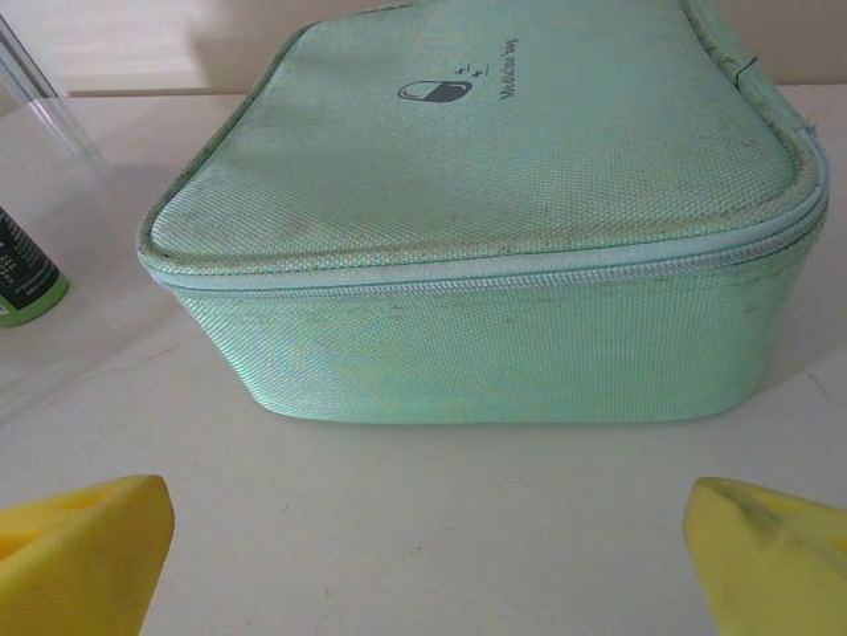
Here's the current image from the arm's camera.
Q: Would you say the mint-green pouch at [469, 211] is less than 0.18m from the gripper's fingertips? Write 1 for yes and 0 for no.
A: 1
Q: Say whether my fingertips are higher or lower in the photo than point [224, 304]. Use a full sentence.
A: The fingertips are lower in the photo.
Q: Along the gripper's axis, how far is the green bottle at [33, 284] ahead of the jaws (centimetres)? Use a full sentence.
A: The forward distance from the fingertips along the gripper's pointing direction to the green bottle at [33, 284] is 22.5cm.
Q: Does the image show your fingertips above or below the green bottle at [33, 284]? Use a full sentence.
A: In the image, the fingertips are below the green bottle at [33, 284].
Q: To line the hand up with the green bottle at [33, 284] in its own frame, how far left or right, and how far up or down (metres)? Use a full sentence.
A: The in-plane displacement from the gripper axis to the green bottle at [33, 284] amounts to 0.245m left and 0.053m down.
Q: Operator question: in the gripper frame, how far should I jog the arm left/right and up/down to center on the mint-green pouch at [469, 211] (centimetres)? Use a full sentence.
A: The alignment correction needed for the mint-green pouch at [469, 211] in the gripper frame is 1.2cm right and 3.1cm up.
